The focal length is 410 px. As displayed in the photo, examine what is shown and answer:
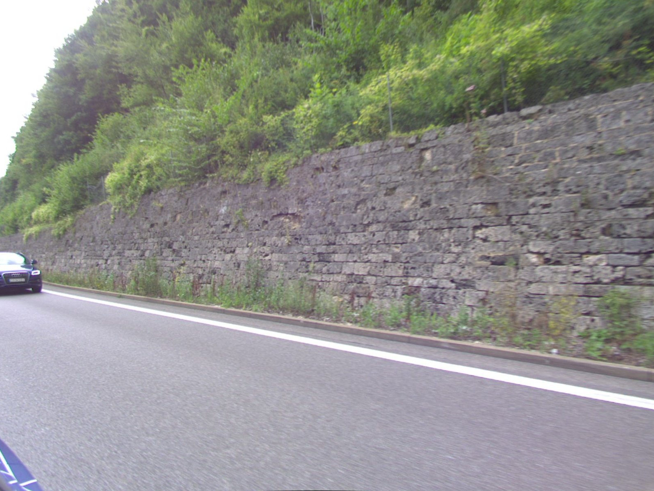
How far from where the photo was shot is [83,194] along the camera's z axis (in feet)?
75.1

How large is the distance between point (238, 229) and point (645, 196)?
921cm

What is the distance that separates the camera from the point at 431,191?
799 centimetres

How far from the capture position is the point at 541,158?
22.4 feet

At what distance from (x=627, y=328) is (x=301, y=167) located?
24.8ft

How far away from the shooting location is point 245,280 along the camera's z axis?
10.9m

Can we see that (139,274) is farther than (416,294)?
Yes

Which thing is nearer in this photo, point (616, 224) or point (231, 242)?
point (616, 224)

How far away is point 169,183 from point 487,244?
1270 centimetres

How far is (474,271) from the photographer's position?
707 centimetres

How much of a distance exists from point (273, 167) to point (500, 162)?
20.0 feet

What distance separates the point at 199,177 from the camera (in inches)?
574

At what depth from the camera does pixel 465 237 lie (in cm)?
730

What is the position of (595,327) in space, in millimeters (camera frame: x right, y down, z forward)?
(3700, 1098, 5716)

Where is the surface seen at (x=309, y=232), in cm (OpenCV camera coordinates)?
(-42, -31, 984)

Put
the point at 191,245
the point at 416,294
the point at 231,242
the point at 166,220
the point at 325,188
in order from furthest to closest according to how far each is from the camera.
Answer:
1. the point at 166,220
2. the point at 191,245
3. the point at 231,242
4. the point at 325,188
5. the point at 416,294

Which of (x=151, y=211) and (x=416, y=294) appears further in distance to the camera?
(x=151, y=211)

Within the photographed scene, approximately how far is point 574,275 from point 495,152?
8.10ft

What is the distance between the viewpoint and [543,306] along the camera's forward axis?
20.5ft

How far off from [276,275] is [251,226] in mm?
1870

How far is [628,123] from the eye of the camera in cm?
614

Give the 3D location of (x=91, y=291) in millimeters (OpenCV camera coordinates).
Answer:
(-9074, 1720, 15494)

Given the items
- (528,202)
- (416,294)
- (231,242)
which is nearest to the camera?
(528,202)
